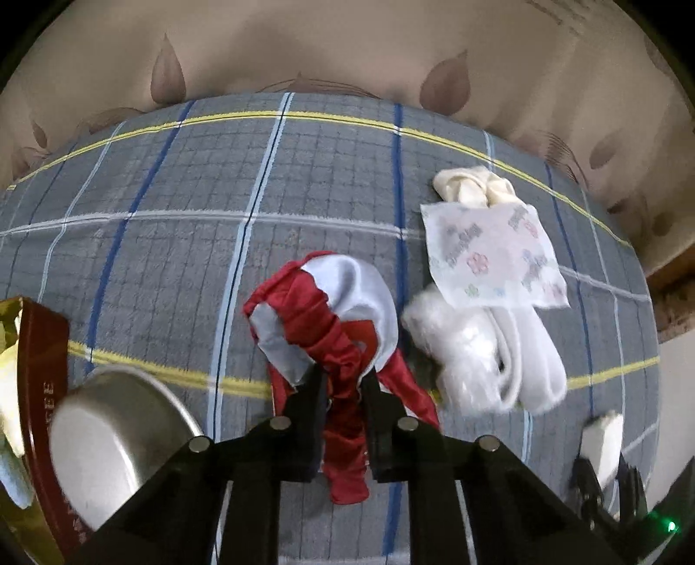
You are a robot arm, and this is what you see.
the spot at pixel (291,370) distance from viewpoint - 116 mm
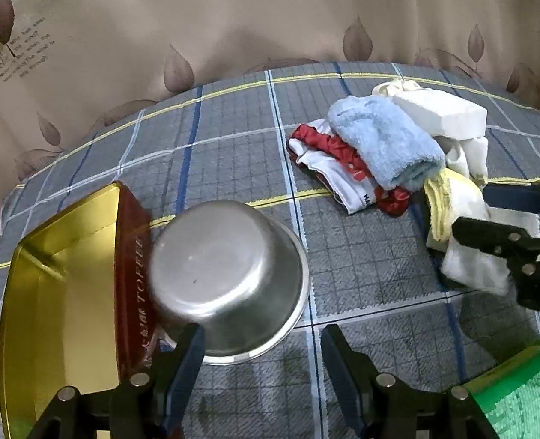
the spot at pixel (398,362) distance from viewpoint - 135 mm
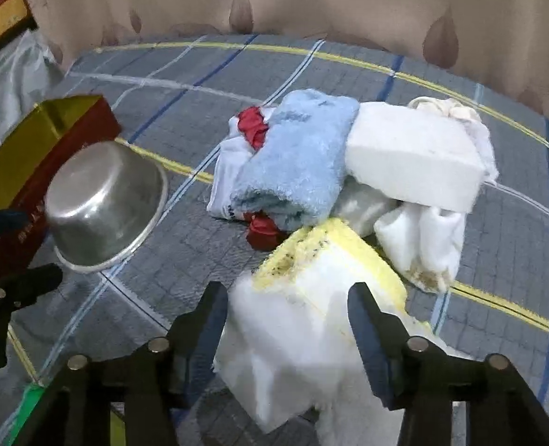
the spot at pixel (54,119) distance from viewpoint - 317 mm
